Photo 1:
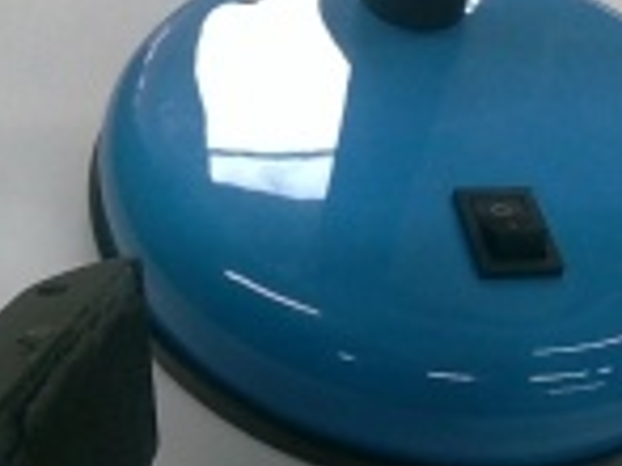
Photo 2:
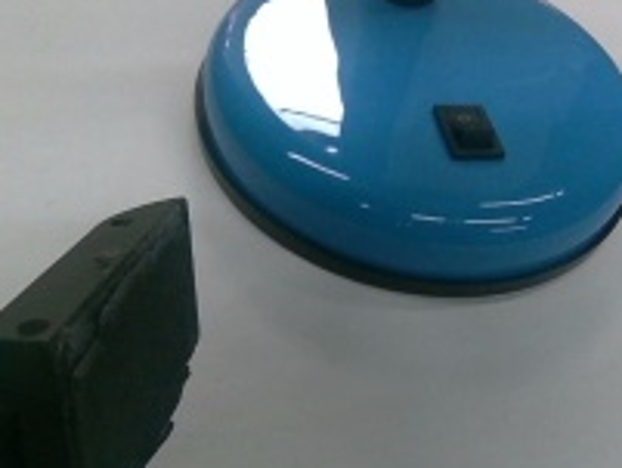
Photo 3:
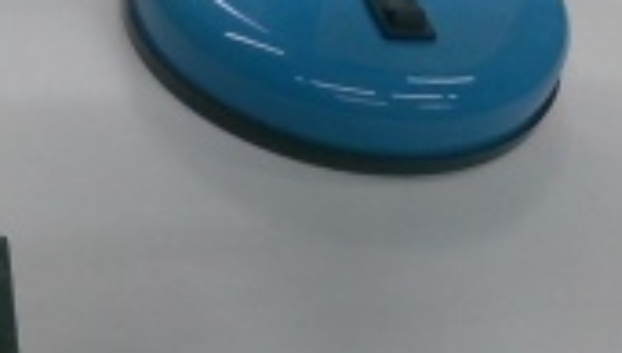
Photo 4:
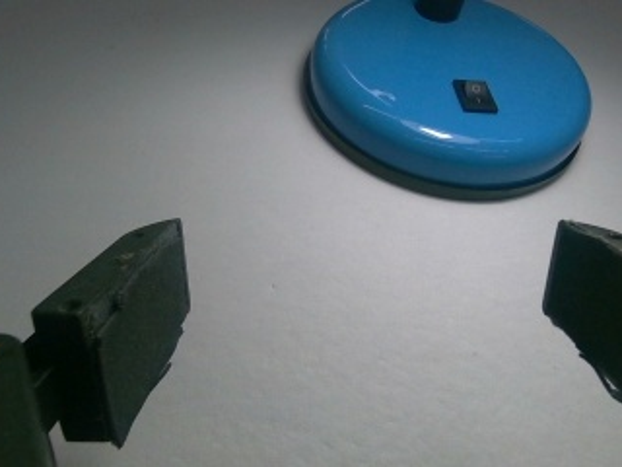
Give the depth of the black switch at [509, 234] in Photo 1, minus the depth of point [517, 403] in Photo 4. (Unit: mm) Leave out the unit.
29
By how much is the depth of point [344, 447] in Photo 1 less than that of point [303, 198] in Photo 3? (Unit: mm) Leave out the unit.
57
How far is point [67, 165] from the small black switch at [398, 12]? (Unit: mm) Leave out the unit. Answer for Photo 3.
101
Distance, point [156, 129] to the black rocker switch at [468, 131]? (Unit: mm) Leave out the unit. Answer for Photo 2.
94
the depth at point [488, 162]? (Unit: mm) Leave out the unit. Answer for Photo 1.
174
